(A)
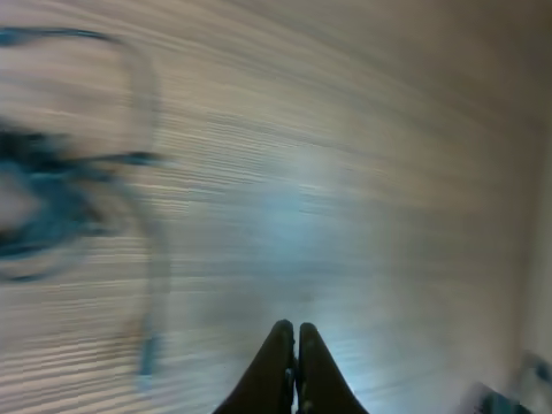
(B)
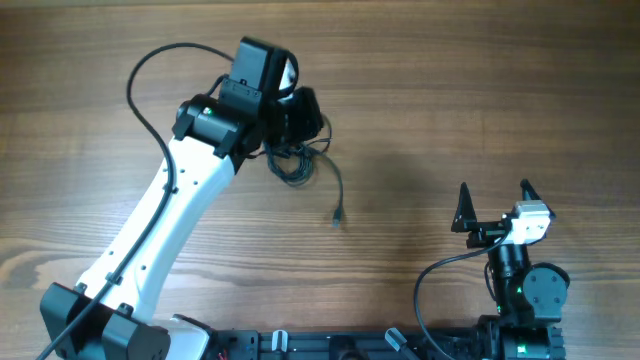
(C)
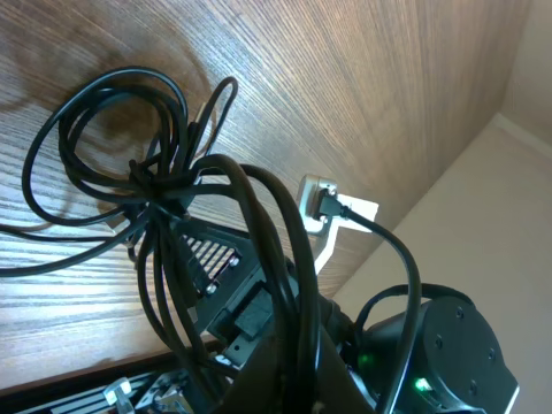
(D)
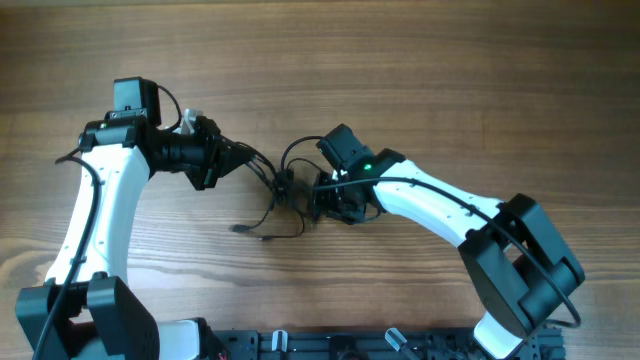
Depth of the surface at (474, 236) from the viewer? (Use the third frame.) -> approximately 0.897 m
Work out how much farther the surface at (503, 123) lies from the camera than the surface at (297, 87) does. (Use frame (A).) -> approximately 0.233 m
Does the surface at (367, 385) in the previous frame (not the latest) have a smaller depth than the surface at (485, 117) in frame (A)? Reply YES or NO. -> YES
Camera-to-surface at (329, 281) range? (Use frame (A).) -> approximately 0.419 m
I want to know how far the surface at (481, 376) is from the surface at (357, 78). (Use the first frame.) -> approximately 0.600 m
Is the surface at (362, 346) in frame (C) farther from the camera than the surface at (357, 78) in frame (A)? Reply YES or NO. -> NO
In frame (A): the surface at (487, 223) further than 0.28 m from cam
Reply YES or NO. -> YES
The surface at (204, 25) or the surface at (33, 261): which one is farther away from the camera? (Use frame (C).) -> the surface at (33, 261)
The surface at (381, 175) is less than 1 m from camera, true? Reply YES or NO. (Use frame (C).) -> YES
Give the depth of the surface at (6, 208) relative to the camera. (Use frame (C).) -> approximately 0.219 m
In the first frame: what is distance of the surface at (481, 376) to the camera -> approximately 0.663 m
